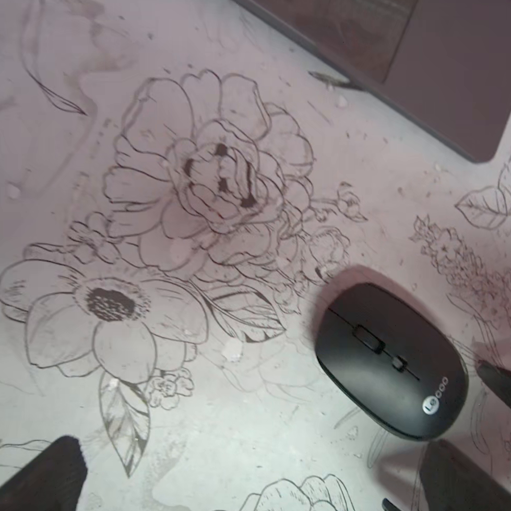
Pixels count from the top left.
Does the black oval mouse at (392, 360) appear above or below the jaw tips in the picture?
above
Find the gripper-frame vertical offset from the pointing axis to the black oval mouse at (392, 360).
1.6 inches down
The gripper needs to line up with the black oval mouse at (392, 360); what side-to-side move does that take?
2.8 inches to the right
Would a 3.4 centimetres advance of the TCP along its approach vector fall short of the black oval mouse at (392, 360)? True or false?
true
